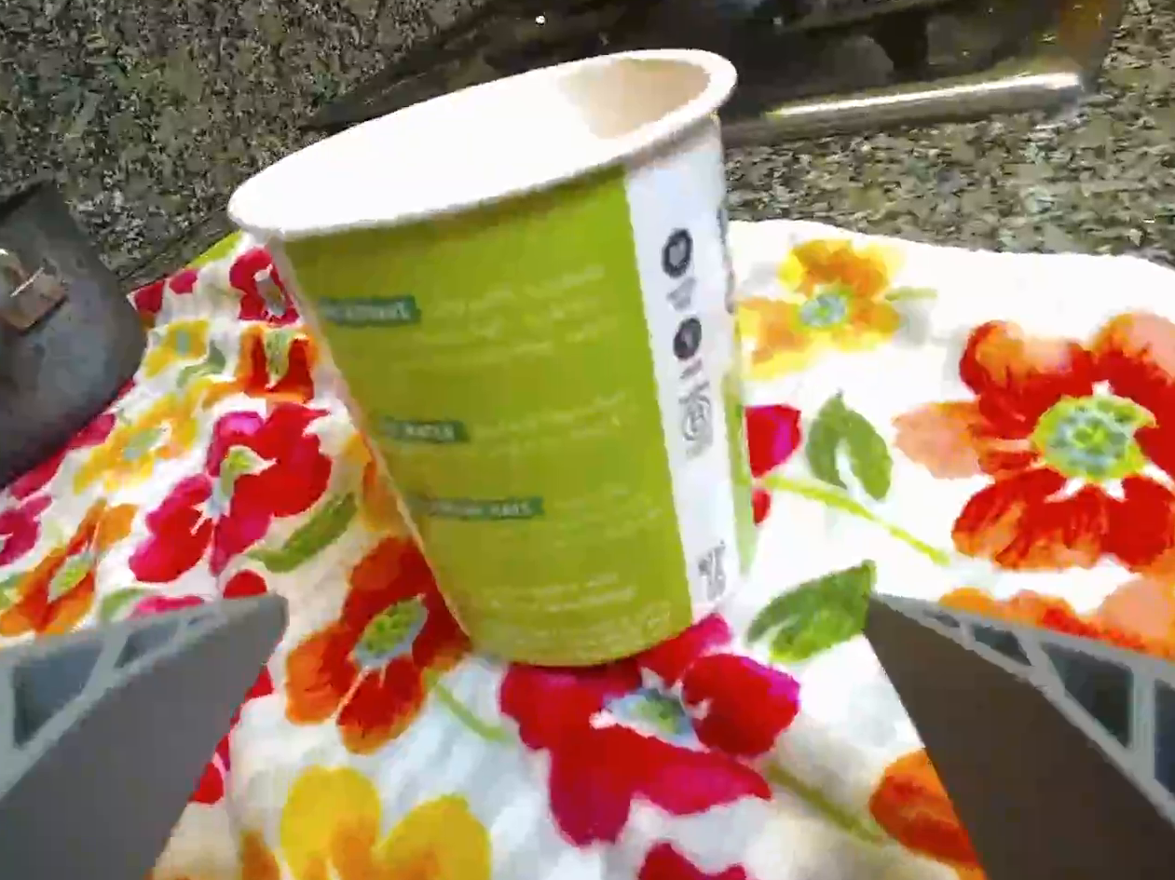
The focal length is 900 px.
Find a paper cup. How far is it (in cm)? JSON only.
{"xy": [502, 254], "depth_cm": 12.1}
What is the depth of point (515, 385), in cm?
13.2
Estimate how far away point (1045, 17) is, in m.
0.336
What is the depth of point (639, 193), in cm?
12.4
